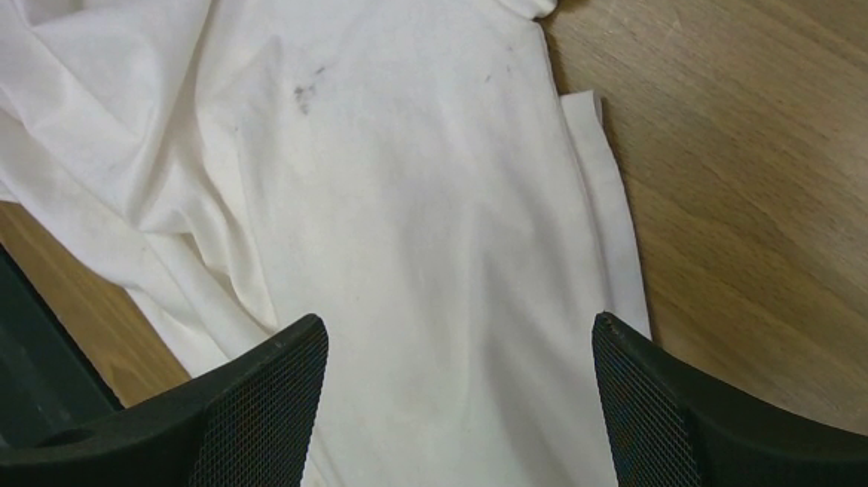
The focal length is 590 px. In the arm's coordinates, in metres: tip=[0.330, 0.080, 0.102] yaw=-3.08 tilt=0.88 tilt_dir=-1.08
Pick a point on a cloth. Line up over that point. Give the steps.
Cloth: pixel (283, 110)
Where the gripper would land: (556, 285)
Offset right in the picture ≈ -0.119 m
Offset up in the picture ≈ 0.070 m
Picture right, in the arm's axes = (cos(yaw), sin(yaw)) = (cos(-3.08), sin(-3.08)) = (-0.998, -0.062)
Picture up, in the arm's axes = (-sin(yaw), cos(yaw)) = (0.062, -0.998)
Move = offset right × picture right + offset up × picture up = -0.119 × (-0.998, -0.062) + 0.070 × (0.062, -0.998) = (0.123, -0.062) m
Goal = tip + move = (0.330, 0.080) + (0.123, -0.062) = (0.453, 0.018) m
Distance to move = √(0.123² + (-0.062)²) = 0.138 m
Lined up to begin with (within 0.02 m)? 0.138 ≥ 0.02, so no
